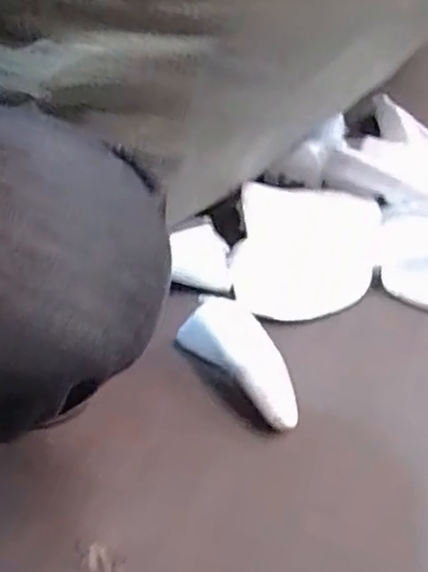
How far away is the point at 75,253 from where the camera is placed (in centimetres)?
25.1

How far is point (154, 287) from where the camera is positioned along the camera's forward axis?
28.9cm

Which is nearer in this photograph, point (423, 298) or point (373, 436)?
point (373, 436)

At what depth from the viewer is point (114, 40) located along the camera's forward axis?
1.699ft

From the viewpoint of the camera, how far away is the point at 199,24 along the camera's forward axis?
51.5 cm

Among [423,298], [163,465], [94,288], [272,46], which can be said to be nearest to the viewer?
[94,288]

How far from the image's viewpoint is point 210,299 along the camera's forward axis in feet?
2.249

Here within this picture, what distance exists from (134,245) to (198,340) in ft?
1.320

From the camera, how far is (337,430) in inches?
27.51

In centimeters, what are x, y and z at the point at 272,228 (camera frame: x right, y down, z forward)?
(6.6, -6.4, 77.6)

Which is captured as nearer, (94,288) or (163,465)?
(94,288)

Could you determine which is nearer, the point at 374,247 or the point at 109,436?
the point at 109,436

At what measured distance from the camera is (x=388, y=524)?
63.5cm

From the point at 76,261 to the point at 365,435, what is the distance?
1.706 ft

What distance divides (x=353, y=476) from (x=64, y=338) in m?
0.490

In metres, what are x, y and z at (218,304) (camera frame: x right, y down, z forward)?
(0.004, 0.019, 0.686)

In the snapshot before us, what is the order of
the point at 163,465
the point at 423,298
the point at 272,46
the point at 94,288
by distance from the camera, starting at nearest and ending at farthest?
the point at 94,288 → the point at 272,46 → the point at 163,465 → the point at 423,298

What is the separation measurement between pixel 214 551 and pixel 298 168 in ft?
1.461

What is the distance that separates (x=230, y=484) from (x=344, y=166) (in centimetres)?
37.6

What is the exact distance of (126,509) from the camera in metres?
0.622

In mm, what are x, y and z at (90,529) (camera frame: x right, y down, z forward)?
(-117, 230, 611)

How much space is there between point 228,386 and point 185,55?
328mm

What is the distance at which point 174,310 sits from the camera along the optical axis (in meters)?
0.723
